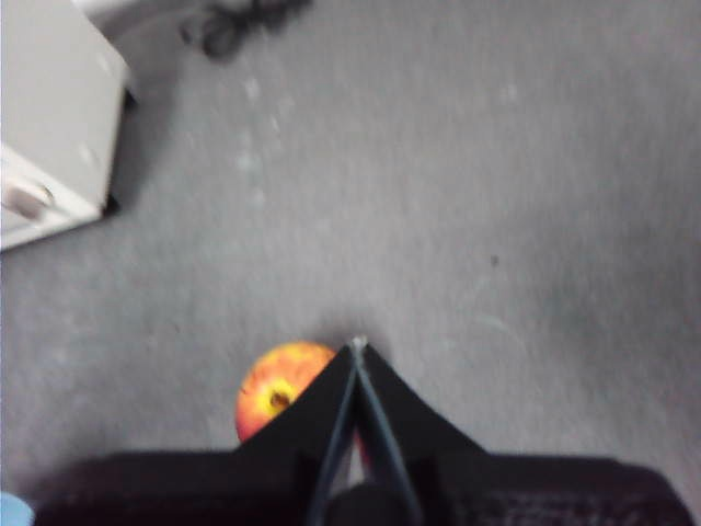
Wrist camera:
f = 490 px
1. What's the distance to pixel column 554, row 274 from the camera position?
322 millimetres
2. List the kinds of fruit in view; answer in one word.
Apple
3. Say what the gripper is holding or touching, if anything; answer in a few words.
Possibly touching a round fruit
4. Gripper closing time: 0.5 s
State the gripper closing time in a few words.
0.5 seconds
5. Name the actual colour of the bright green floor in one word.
Grey
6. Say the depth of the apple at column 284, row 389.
274 millimetres
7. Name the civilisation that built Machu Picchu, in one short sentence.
The Inca civilisation built Machu Picchu.
